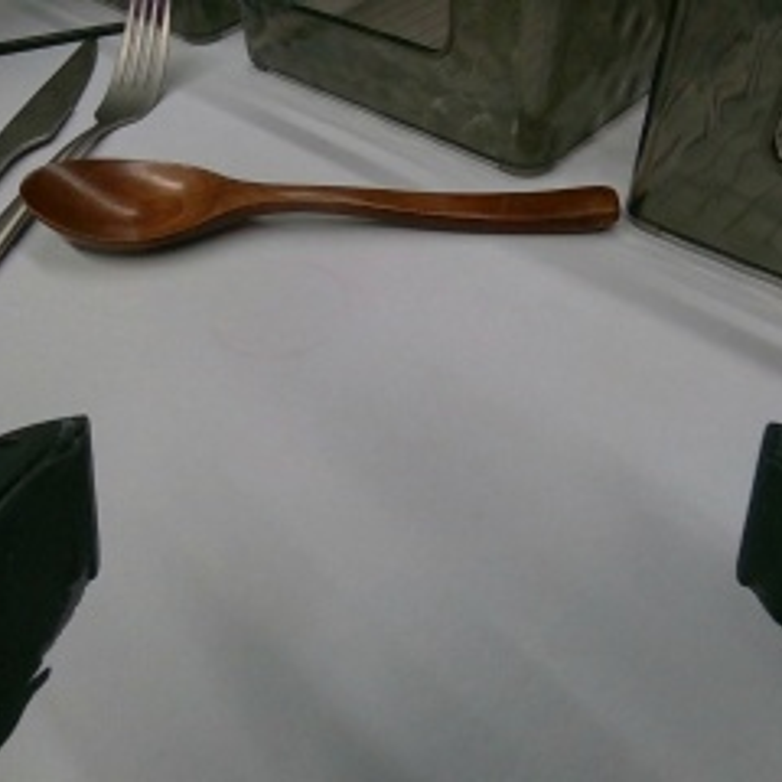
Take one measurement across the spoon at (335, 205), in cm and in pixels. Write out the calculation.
Actual size ≈ 17.7 cm
Edge pixels: (27, 205), (617, 205)
Size in pixels = 617 − 27 = 590 px
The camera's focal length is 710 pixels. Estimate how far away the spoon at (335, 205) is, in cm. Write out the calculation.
Depth = focal length × actual size / size in pixels = 710 × 17.7 / 590 = 21.3 cm
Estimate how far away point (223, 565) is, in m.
0.149
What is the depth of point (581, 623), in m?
0.133
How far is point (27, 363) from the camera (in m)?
0.195
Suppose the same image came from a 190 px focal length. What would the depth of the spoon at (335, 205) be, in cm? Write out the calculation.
Depth = focal length × actual size / size in pixels = 190 × 17.7 / 590 = 5.7 cm
